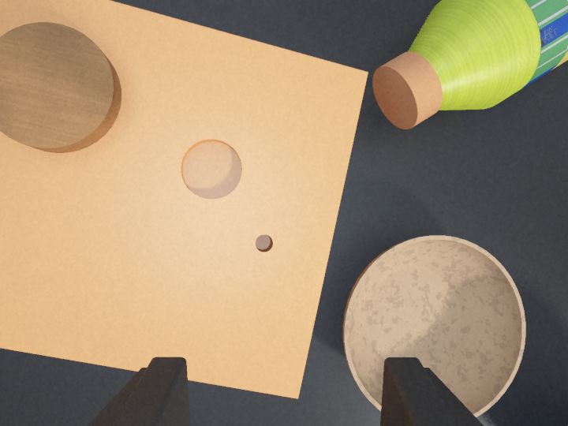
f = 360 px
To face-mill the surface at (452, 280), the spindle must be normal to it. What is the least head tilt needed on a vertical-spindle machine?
36°
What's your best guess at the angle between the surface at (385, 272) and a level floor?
38°
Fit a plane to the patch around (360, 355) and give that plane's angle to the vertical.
42°
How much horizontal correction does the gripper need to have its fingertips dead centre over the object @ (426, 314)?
7.9 centimetres
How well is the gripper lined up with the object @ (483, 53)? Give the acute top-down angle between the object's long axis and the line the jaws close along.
32°
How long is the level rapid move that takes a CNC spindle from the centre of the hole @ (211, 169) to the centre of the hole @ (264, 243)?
3.6 centimetres
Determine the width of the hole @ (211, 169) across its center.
2.4 centimetres
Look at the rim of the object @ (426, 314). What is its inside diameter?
8.2 centimetres
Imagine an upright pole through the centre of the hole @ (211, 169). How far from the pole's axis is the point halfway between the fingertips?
6.0 centimetres
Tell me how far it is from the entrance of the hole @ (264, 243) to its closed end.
1.3 centimetres
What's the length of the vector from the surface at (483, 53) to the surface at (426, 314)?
12.1 centimetres
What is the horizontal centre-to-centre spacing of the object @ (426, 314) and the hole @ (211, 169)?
12.1 centimetres
